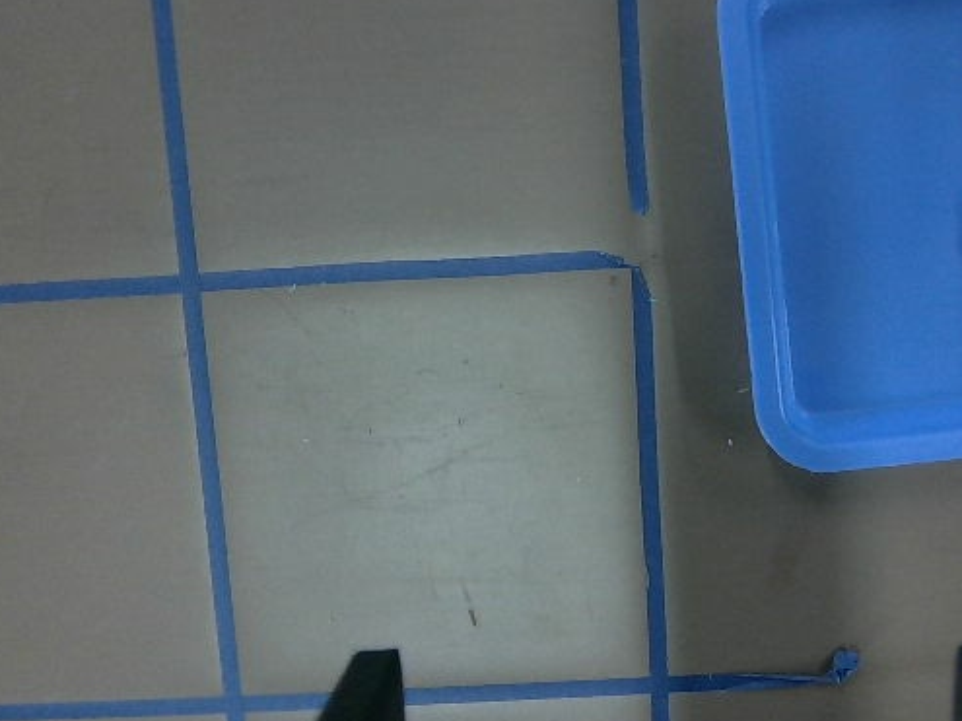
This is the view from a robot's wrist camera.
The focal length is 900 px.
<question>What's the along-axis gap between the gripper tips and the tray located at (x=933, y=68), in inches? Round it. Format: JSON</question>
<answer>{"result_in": 13}</answer>
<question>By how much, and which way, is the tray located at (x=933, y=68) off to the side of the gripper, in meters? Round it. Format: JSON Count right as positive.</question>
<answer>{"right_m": 0.15}</answer>
